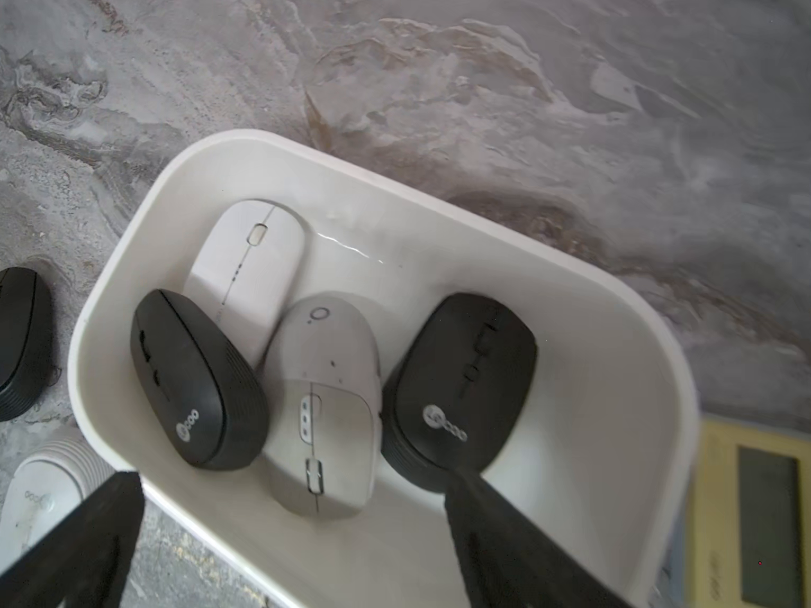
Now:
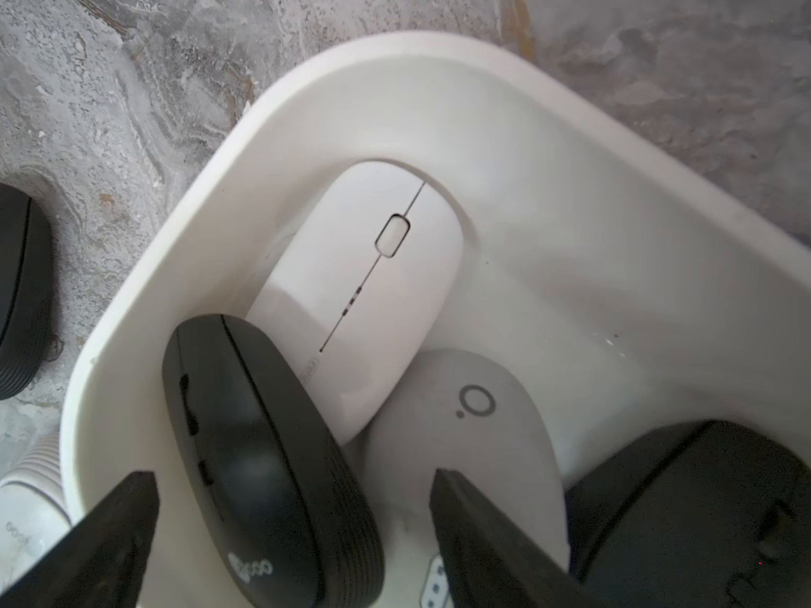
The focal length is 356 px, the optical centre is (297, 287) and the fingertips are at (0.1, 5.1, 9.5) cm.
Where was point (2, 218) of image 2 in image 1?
[17, 287]
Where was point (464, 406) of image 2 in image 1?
[312, 317]
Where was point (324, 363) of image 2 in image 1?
[226, 311]
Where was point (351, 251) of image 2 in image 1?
[233, 247]
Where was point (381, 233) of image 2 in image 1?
[250, 234]
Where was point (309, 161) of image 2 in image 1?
[204, 206]
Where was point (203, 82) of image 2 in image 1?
[145, 182]
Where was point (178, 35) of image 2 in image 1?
[128, 159]
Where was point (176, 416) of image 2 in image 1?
[138, 358]
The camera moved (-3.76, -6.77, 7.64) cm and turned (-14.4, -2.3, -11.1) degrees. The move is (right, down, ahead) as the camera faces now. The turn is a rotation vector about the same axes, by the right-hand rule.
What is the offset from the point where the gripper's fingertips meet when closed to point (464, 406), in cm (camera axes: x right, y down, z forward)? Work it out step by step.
Same point in image 1: (312, 317)
Lens distortion: small
Corrected for the turn = (312, 317) rotated by (14.4, 2.3, 11.1) degrees = (329, 231)
Disparity in y = 231 − 406 = -175 px
Pixels from centre = 231 − 287 = -56 px
Depth = (focal length × move down − pixels from centre × move ahead) / disparity = (356 × (-6.77) − (-56) × 7.64) / (-175) = (-2410.12 − (-427.84)) / (-175) = -1982.28 / (-175) = 11.3 cm
Right of the camera ≈ 5.3 cm
Down from the camera ≈ 3.6 cm
Offset = (right, down, depth) − fingertips = (5.3, 3.6, 11.3) − (0.1, 5.1, 9.5) = (5.2, -1.5, 1.8) cm
Between the fingers? no
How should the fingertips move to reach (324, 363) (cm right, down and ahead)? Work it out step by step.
Same point in image 1: (226, 311)
Lens distortion: small
Corrected for the turn = (226, 311) rotated by (14.4, 2.3, 11.1) degrees = (245, 208)
Disparity in y = 208 − 363 = -155 px
Pixels from centre = 208 − 287 = -79 px
Depth = (focal length × move down − pixels from centre × move ahead) / disparity = (356 × (-6.77) − (-79) × 7.64) / (-155) = (-2410.12 − (-603.56)) / (-155) = -1806.56 / (-155) = 11.7 cm
Right of the camera ≈ 0.9 cm
Down from the camera ≈ 2.3 cm
Offset = (right, down, depth) − fingertips = (0.9, 2.3, 11.7) − (0.1, 5.1, 9.5) = (0.8, -2.8, 2.2) cm
Between the fingers? no
